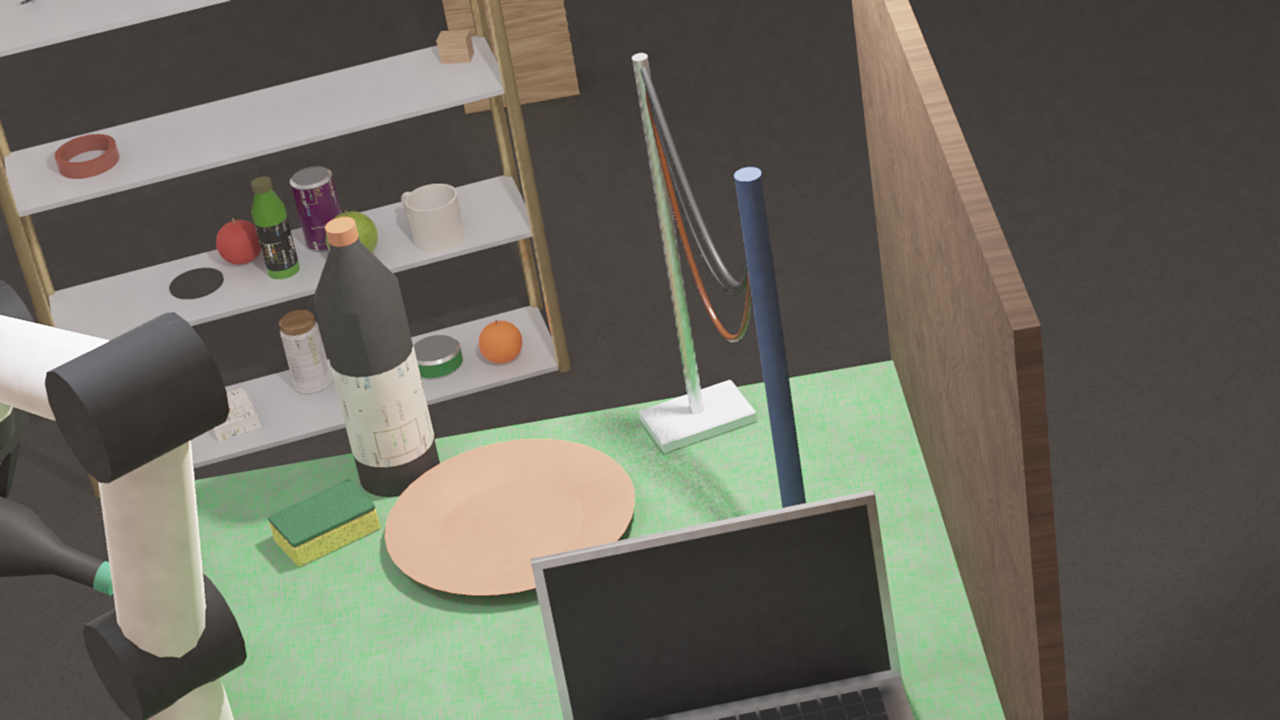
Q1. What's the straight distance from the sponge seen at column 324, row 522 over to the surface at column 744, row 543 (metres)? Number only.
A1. 0.55

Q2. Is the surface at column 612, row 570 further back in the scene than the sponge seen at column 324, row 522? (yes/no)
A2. no

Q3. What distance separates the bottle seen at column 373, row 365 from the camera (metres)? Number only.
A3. 2.69

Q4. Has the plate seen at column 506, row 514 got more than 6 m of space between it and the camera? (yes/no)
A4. no

